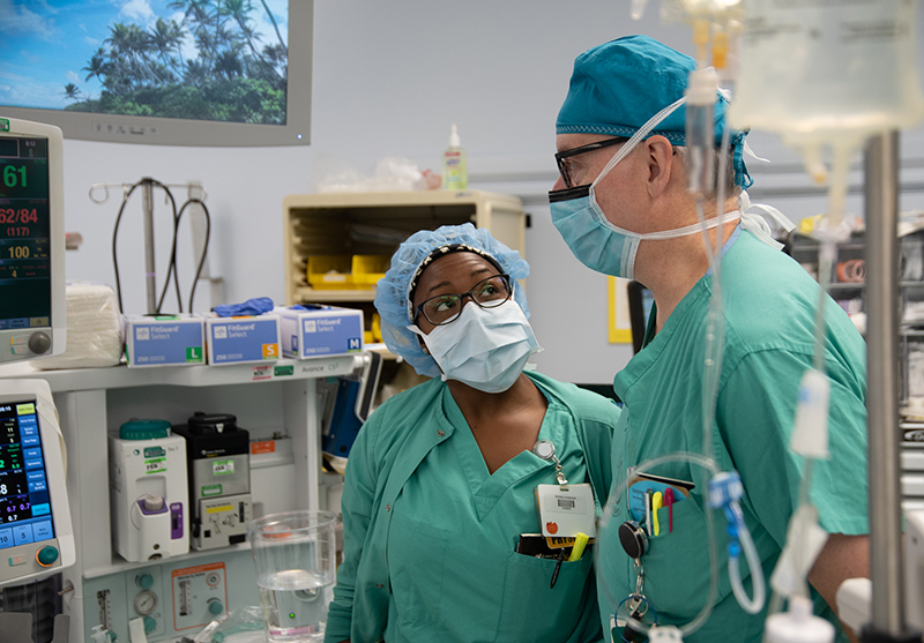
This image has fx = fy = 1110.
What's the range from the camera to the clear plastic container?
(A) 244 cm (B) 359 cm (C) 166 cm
C
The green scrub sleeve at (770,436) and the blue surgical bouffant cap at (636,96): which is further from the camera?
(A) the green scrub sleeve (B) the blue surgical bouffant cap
B
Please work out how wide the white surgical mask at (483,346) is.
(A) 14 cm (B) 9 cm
A
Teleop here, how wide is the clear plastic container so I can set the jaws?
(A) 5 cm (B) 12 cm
B
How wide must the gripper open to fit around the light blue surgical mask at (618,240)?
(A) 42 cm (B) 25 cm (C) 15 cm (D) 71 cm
C
